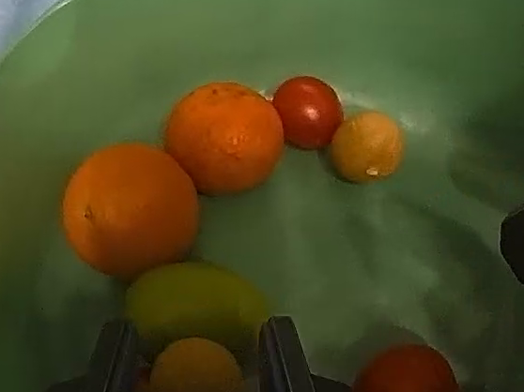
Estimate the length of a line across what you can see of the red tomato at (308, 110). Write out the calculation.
Physical span: about 2.8 cm
Endpoints: (296, 77), (323, 147)
Span in pixels = sqrt((323 - 296)^2 + (147 - 77)^2) = 75 px
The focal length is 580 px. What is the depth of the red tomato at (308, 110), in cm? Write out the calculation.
Depth = focal length * physical span / span in pixels = 580 * 2.8 / 75 = 21.7 cm
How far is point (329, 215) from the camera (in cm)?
20.9
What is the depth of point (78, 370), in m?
0.17
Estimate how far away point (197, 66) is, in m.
0.21
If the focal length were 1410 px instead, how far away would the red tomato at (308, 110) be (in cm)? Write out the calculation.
Depth = focal length * physical span / span in pixels = 1410 * 2.8 / 75 = 52.6 cm
